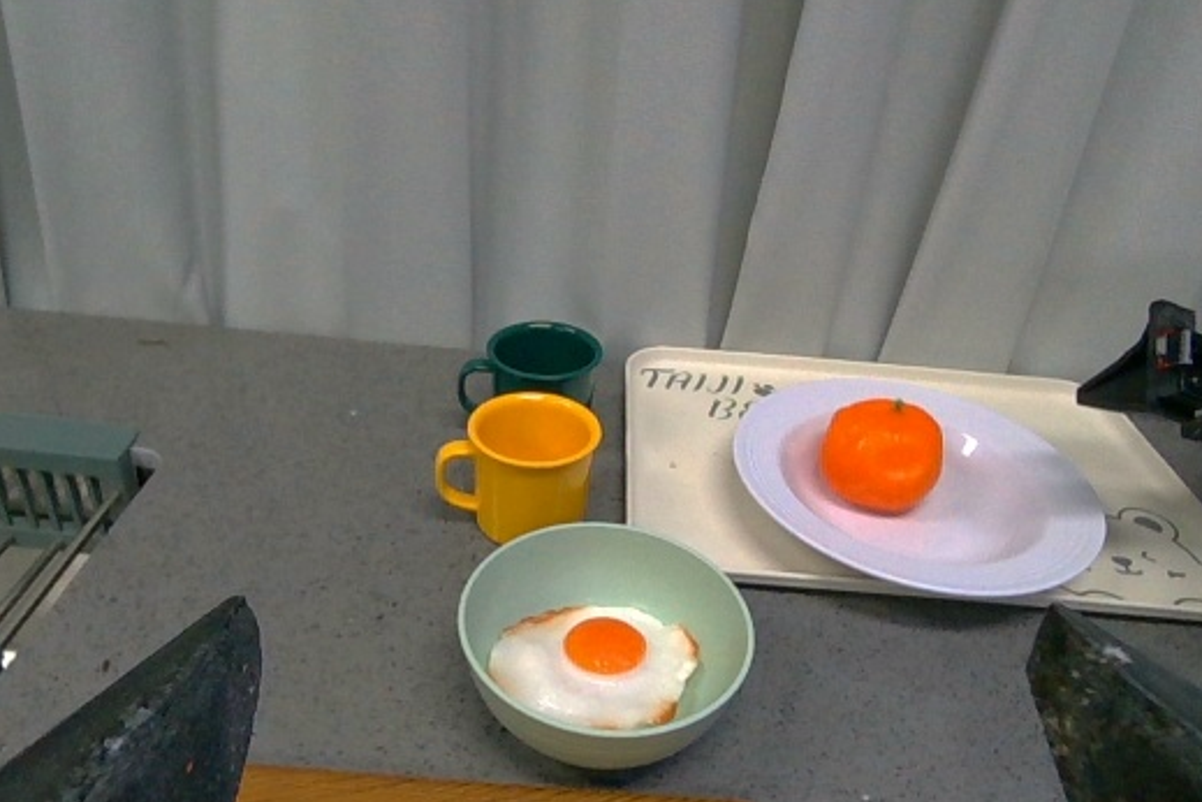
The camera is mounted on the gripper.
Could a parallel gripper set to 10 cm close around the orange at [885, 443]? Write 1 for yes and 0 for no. 1
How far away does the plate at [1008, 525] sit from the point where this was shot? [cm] 58.7 cm
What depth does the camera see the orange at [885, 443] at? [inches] 22.1 in
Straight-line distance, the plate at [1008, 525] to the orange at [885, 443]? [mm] 106 mm
